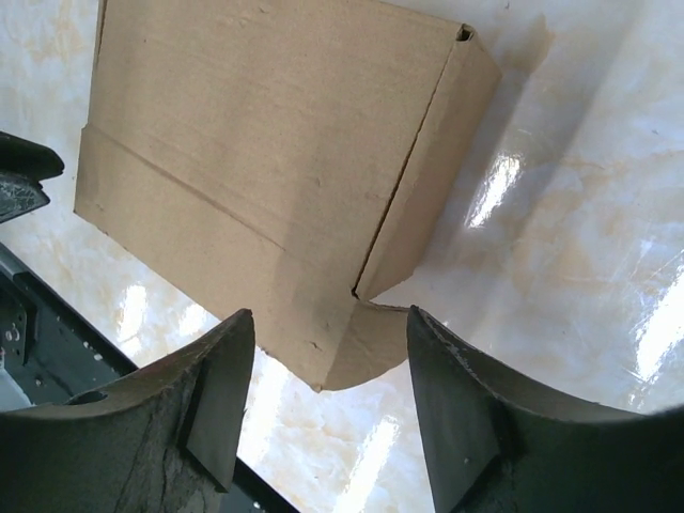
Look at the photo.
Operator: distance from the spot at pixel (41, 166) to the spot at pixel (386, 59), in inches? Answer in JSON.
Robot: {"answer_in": 7.6}
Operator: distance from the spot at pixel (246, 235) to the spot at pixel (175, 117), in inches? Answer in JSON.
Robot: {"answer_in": 2.5}
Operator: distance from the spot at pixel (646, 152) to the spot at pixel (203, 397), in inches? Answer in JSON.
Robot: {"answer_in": 6.3}
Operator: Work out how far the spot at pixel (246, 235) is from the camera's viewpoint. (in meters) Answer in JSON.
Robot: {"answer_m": 0.173}
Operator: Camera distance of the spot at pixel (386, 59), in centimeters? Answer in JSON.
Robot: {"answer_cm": 13.1}
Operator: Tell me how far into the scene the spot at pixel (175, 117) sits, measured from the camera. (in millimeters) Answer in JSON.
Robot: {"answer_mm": 183}
